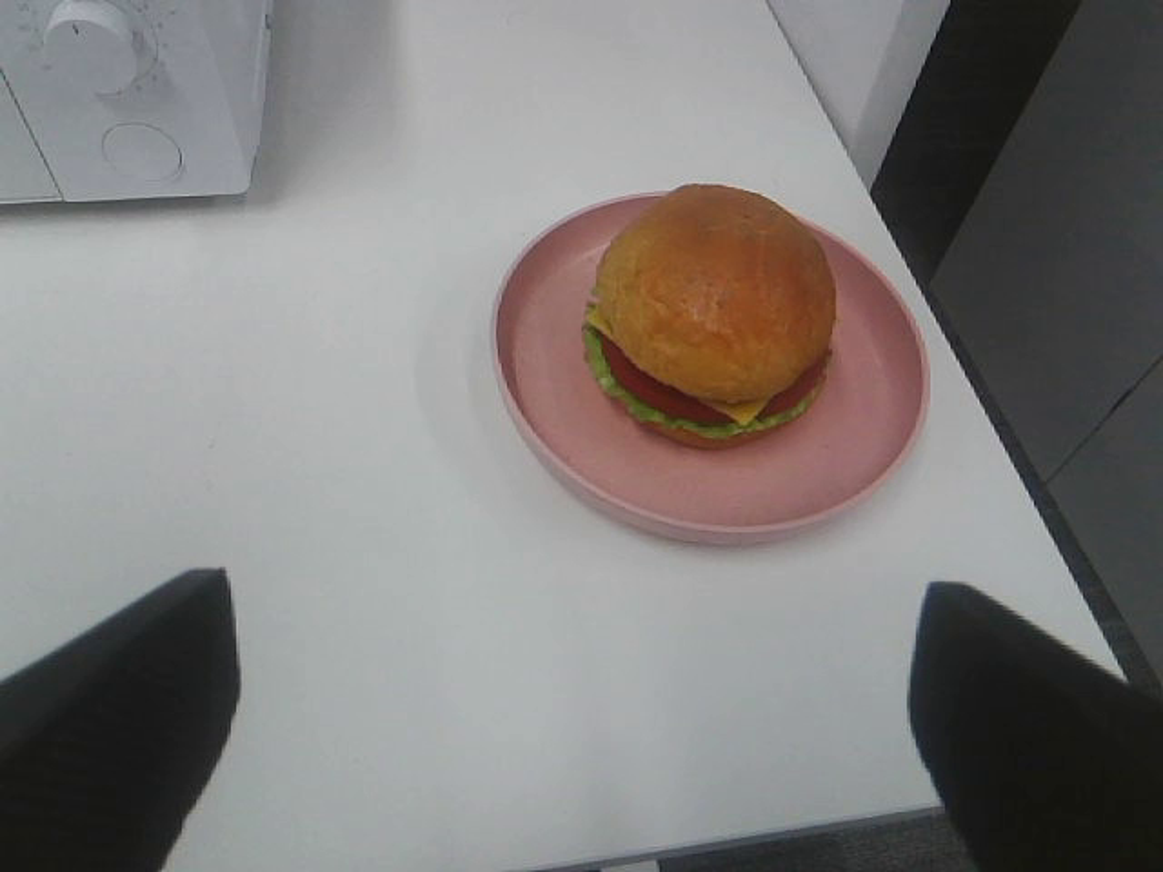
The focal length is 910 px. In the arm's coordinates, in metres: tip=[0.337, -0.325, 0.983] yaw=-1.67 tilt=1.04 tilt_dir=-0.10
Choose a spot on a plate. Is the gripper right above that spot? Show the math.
Plate: pixel (547, 375)
Going straight down, the gripper lands: below the picture
Error right in the picture ≈ -0.007 m
Error up in the picture ≈ 0.227 m
Picture right, in the arm's axes = (cos(yaw), sin(yaw)) = (cos(-1.67), sin(-1.67)) = (-0.099, -0.995)
Picture up, in the arm's axes = (-sin(yaw), cos(yaw)) = (0.995, -0.099)
Move = error right · picture right + error up · picture up = -0.007 · (-0.099, -0.995) + 0.227 · (0.995, -0.099) = (0.227, -0.016) m
Target = tip + move = (0.337, -0.325) + (0.227, -0.016) = (0.564, -0.341) m
Distance to move = √(0.227² + (-0.016)²) = 0.228 m
Lined up (within 0.02 m)? 0.228 ≥ 0.02, so no
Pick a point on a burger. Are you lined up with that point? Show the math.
Burger: pixel (713, 291)
Going straight down, the gripper lands: below the picture
Error right in the picture ≈ 0.058 m
Error up in the picture ≈ 0.205 m
Picture right, in the arm's axes = (cos(yaw), sin(yaw)) = (cos(-1.67), sin(-1.67)) = (-0.099, -0.995)
Picture up, in the arm's axes = (-sin(yaw), cos(yaw)) = (0.995, -0.099)
Move = error right · picture right + error up · picture up = 0.058 · (-0.099, -0.995) + 0.205 · (0.995, -0.099) = (0.198, -0.078) m
Target = tip + move = (0.337, -0.325) + (0.198, -0.078) = (0.535, -0.403) m
Distance to move = √(0.198² + (-0.078)²) = 0.213 m
Lined up (within 0.02 m)? 0.213 ≥ 0.02, so no
